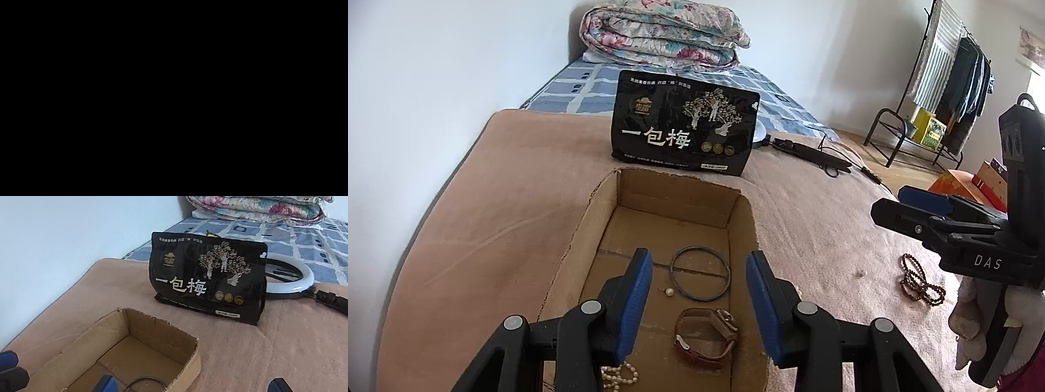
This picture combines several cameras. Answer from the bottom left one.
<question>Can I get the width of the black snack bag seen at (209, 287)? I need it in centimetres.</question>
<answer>About 14.7 cm.</answer>
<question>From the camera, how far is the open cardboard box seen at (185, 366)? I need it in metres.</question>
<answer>0.258 m, roughly.</answer>
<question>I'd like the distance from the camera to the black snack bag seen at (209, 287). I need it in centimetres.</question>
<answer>It's 41.1 cm away.</answer>
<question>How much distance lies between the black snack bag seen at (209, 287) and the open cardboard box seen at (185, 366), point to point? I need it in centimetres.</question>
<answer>Around 19.5 cm, point to point.</answer>
